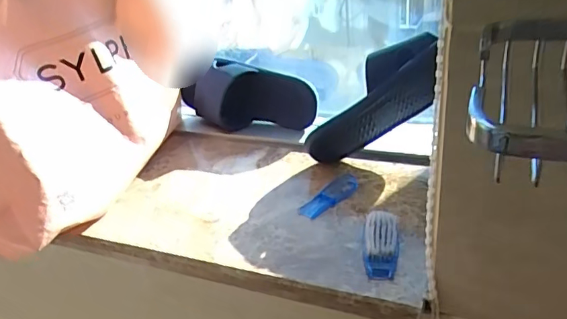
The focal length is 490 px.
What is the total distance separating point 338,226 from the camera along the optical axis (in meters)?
0.598

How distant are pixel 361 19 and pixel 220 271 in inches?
77.61

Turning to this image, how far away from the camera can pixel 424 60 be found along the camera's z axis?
1.977 feet

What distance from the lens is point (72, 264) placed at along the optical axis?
2.453ft

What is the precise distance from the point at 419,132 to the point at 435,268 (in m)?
0.281

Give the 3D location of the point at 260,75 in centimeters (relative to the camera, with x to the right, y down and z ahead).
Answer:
(-3.7, -13.3, 77.7)

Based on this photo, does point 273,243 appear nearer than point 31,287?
Yes

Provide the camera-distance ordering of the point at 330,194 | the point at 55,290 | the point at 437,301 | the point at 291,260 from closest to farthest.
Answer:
1. the point at 437,301
2. the point at 291,260
3. the point at 330,194
4. the point at 55,290

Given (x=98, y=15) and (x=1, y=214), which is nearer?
(x=1, y=214)

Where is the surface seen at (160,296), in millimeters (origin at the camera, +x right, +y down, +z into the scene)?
(-180, 200, 712)

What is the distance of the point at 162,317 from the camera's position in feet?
2.415

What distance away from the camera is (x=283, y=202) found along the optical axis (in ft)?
2.148

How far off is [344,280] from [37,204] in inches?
14.48

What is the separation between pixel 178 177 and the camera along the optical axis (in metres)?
0.707

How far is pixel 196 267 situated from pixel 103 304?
0.281 metres

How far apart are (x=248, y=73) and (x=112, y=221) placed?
1.013 feet

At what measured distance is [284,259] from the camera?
56.1cm

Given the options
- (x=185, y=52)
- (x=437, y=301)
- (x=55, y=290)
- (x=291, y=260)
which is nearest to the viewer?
(x=437, y=301)

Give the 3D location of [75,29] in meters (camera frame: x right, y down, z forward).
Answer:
(-0.284, -0.177, 0.665)

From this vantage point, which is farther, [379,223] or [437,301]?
[379,223]

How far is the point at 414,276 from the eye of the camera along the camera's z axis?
0.516m

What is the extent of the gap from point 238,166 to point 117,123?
0.607 feet

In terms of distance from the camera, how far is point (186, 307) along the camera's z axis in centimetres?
70.1
